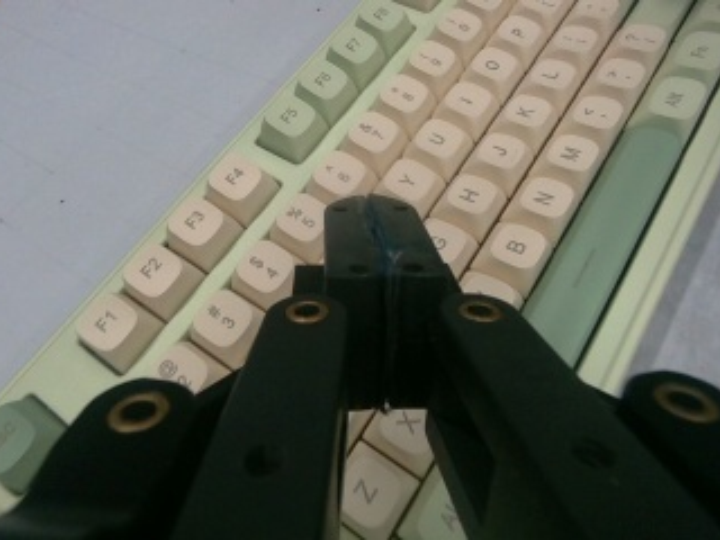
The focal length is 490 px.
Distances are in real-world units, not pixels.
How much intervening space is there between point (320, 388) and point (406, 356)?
0.095 ft

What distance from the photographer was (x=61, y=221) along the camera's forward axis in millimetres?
203

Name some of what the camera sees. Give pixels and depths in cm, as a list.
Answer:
- letter keys (469, 196): 14.7 cm

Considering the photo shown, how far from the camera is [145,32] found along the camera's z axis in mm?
260

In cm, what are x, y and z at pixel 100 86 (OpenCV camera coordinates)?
(-13.3, -9.4, 24.3)

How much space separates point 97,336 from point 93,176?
11.3 centimetres

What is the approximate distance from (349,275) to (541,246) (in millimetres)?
73

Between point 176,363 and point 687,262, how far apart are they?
16.0cm

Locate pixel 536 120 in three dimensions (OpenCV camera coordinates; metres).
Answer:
(0.056, -0.048, 0.157)

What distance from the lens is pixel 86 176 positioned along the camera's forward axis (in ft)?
0.70

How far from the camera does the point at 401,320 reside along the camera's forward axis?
8.6 cm

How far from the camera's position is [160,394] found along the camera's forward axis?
0.06m

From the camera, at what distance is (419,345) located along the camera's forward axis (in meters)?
0.09

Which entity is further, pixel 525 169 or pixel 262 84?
pixel 262 84

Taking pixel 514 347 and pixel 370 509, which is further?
pixel 370 509

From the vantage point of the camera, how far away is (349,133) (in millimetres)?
157

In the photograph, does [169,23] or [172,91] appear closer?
[172,91]

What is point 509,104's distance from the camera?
0.531ft
